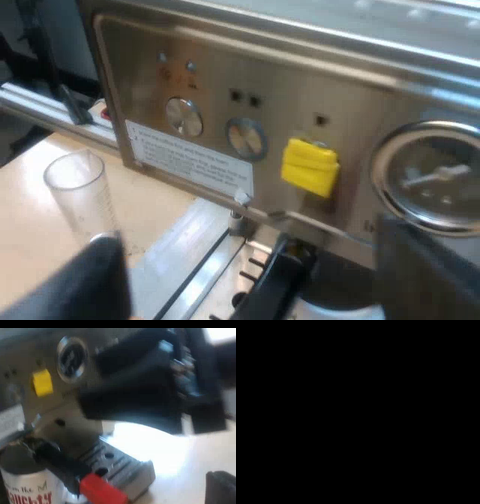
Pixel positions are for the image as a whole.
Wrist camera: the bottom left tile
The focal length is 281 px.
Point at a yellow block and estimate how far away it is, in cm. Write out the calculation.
Location: (42, 382)
Opposite edges: (38, 371), (46, 394)
Size in the image = √((46 − 38)² + (394 − 371)²) = 24 px
Actual size ≈ 2.4 cm
Distance from the camera = focal length × actual size ÷ size in the image = 281 × 2.4 ÷ 24 = 28.1 cm
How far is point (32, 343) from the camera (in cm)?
25.3
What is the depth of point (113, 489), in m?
0.263
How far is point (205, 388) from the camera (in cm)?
14.6
